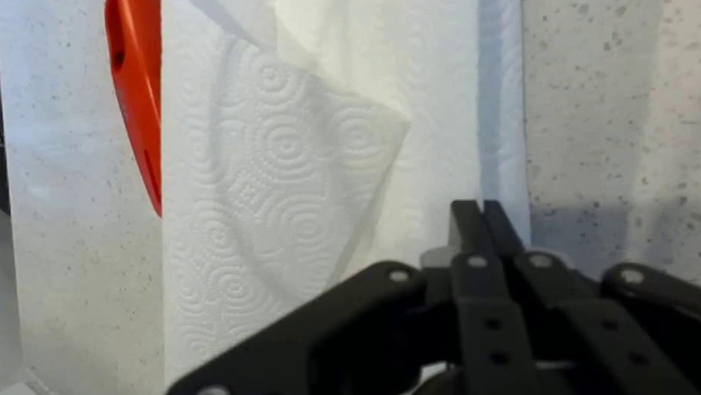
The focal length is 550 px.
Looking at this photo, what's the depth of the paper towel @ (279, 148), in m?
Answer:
About 0.210m.
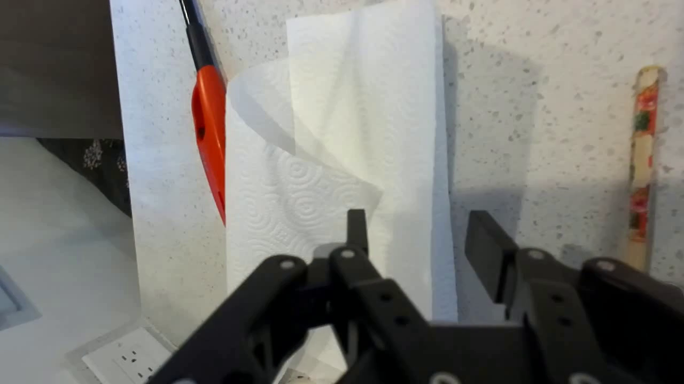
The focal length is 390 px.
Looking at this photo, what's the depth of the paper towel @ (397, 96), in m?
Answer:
About 0.215m.
